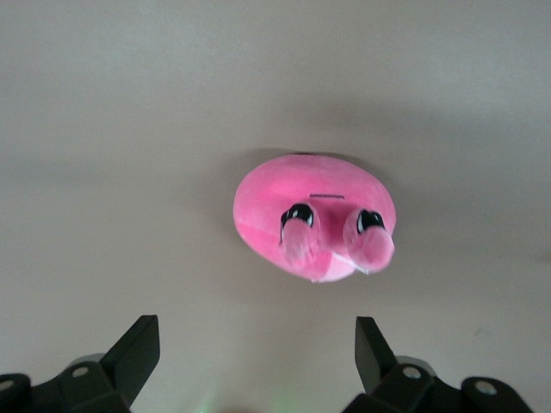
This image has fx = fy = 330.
What is the depth value of the ear near (x=370, y=245) in cm? Format: JSON
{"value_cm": 28.5}

What is the depth value of the pink toy near (x=314, y=214) in cm? Format: JSON
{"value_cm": 30.3}

The ear near (x=370, y=245): how wide in cm? Format: JSON
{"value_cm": 3.8}

Okay, and how long is the ear near (x=370, y=245) in cm? Format: JSON
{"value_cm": 5.6}

